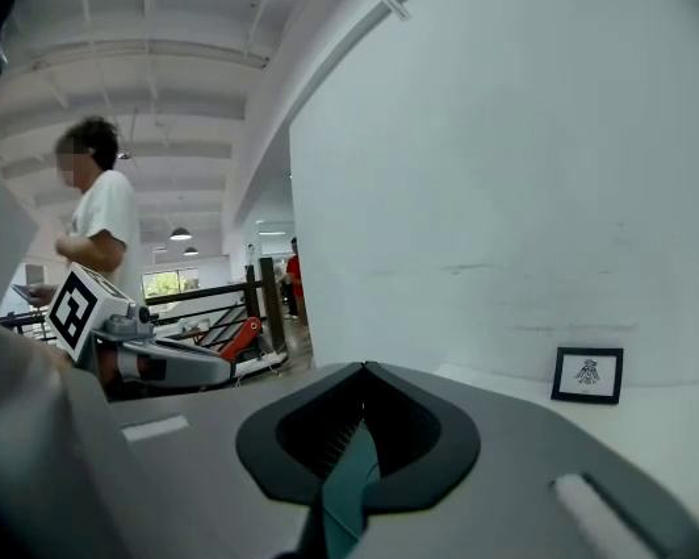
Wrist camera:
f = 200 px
the surface at <238, 232> vs the surface at <478, 104> nearer: surface at <478, 104>
the surface at <502, 154> vs the surface at <442, 169> nearer: surface at <502, 154>
the surface at <473, 321> vs the surface at <264, 220> nearer: surface at <473, 321>
point-to-point distance the surface at <238, 232>–the surface at <478, 104> (inches): 183.3
the surface at <473, 295> camera depth (inches): 17.8
